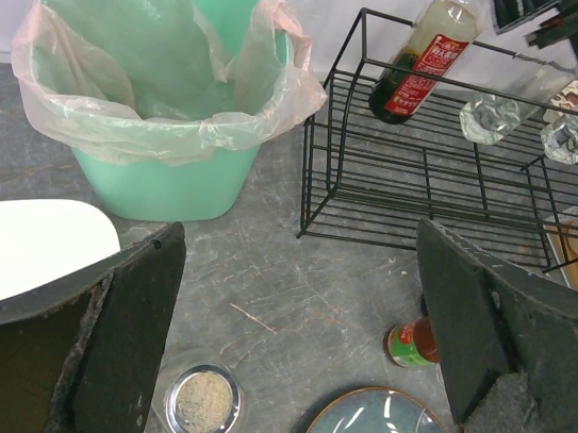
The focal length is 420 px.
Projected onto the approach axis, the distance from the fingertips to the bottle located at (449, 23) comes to 299 mm.
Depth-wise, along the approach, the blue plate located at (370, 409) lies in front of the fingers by 30 mm.
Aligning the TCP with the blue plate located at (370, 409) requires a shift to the right.
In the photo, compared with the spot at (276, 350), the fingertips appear higher.
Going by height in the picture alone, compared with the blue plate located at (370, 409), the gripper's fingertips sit higher.
